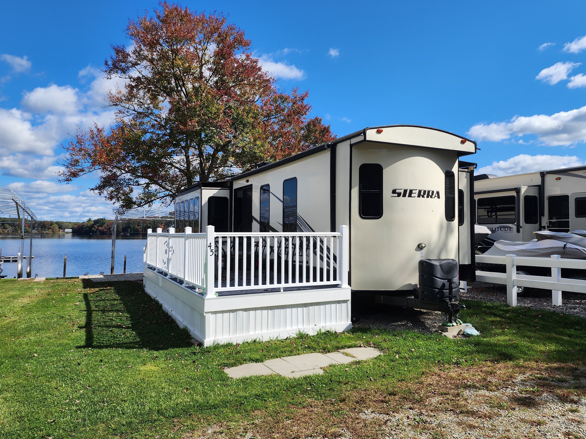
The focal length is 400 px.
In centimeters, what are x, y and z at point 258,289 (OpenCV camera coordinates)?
(-53, 106, 609)

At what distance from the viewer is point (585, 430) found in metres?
3.23

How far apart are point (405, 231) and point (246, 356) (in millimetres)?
3283

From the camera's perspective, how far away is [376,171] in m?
6.69

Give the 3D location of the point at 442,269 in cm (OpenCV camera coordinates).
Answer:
(229, 77, 623)

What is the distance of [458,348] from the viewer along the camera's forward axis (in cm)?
549

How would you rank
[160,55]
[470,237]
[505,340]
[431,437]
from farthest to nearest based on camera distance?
1. [160,55]
2. [470,237]
3. [505,340]
4. [431,437]

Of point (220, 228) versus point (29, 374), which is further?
point (220, 228)

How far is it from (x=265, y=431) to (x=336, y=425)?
581 millimetres

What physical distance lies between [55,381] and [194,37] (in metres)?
12.5

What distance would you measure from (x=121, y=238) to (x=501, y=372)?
28.6 metres

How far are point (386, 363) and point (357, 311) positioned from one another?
7.03ft

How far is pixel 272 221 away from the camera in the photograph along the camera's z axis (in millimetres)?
9188

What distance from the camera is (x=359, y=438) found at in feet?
10.2

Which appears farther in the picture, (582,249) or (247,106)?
(247,106)

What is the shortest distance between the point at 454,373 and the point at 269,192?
5800 mm

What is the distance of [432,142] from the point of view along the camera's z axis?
22.6ft

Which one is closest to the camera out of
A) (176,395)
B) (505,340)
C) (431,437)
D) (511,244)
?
(431,437)

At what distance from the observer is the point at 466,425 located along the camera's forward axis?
3.32 meters

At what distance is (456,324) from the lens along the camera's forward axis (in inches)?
252

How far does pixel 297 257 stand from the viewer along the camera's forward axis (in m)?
6.02

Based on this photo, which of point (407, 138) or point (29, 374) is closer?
point (29, 374)

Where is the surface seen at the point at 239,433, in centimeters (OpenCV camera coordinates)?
(-42, 169, 319)
